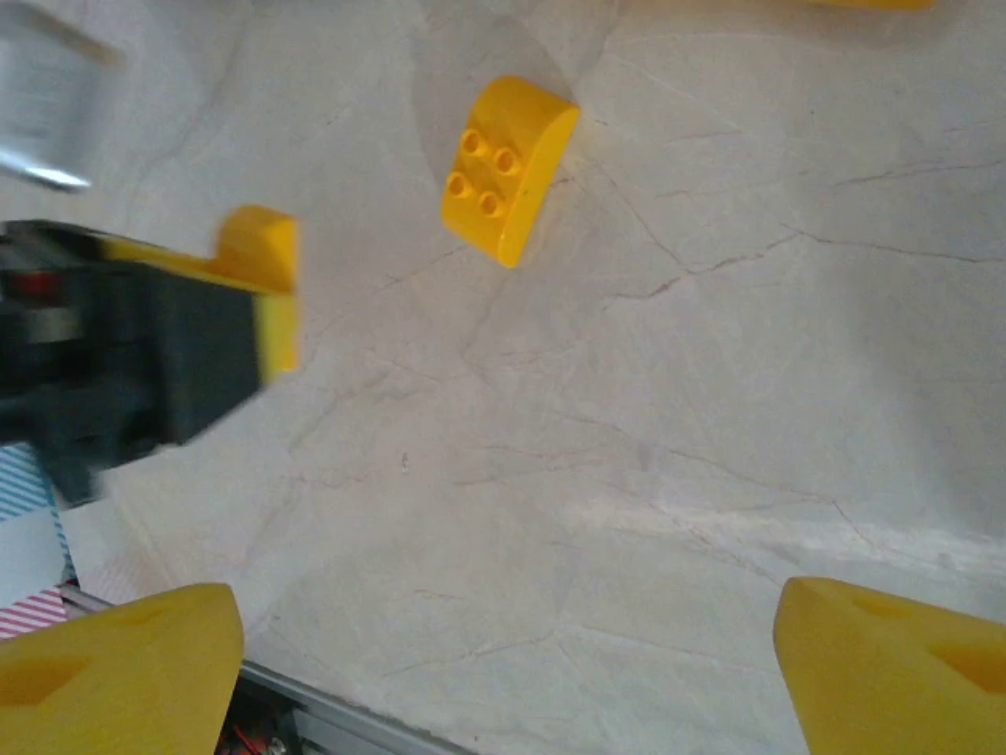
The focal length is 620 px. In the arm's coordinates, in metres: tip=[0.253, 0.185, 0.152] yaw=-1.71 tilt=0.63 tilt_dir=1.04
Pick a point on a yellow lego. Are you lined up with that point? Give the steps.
Yellow lego: pixel (519, 129)
Going straight down, the gripper lands at: (740, 399)
Gap right in the picture ≈ -0.074 m
Gap up in the picture ≈ 0.091 m
Picture right, in the arm's axes = (cos(yaw), sin(yaw)) = (cos(-1.71), sin(-1.71)) = (-0.139, -0.990)
Picture up, in the arm's axes = (-sin(yaw), cos(yaw)) = (0.990, -0.139)
Move = gap right × picture right + gap up × picture up = -0.074 × (-0.139, -0.990) + 0.091 × (0.990, -0.139) = (0.100, 0.061) m
New position = tip + move = (0.253, 0.185) + (0.100, 0.061) = (0.353, 0.246) m
Distance to move = √(0.100² + 0.061²) = 0.117 m
Lined up (within 0.02 m)? 0.117 ≥ 0.02, so no
